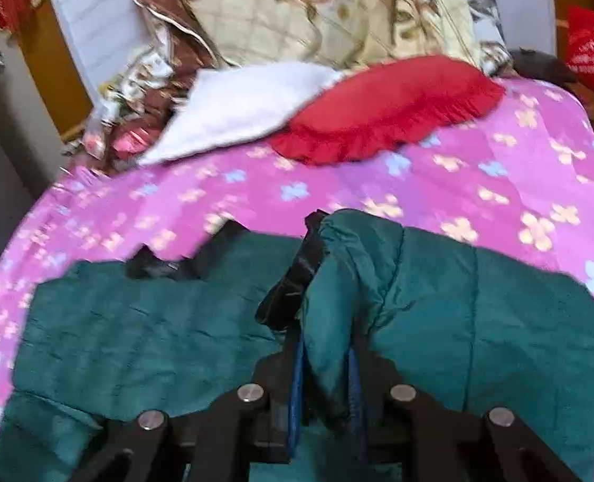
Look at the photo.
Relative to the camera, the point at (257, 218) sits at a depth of 41.8 cm.
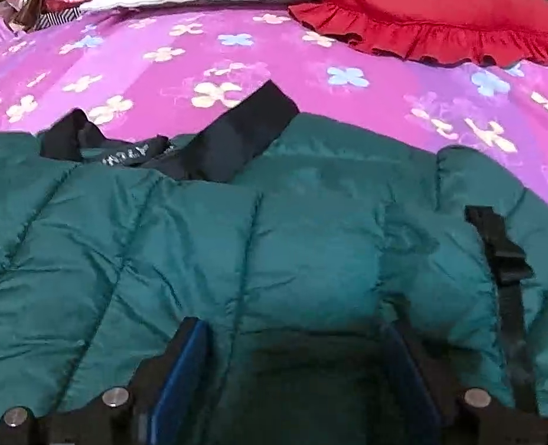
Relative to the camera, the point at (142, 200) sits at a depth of 14.1 cm.
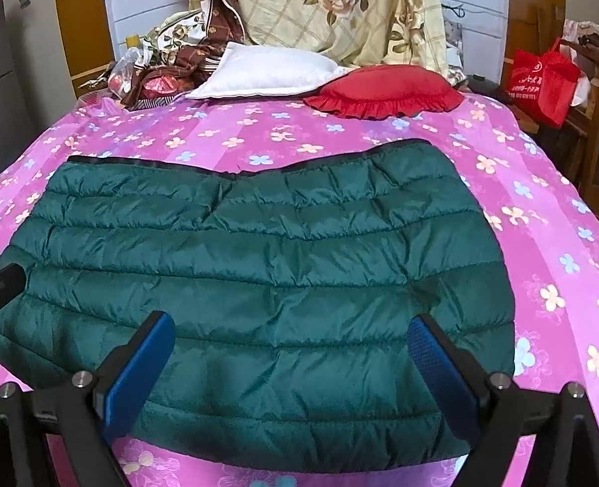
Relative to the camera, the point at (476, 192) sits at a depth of 40.9 cm.
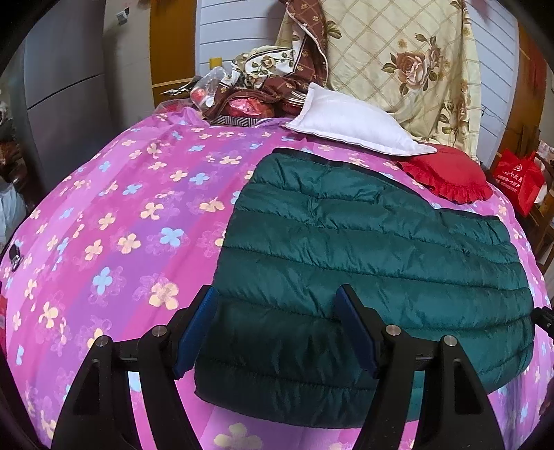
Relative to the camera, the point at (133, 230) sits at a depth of 27.8 cm.
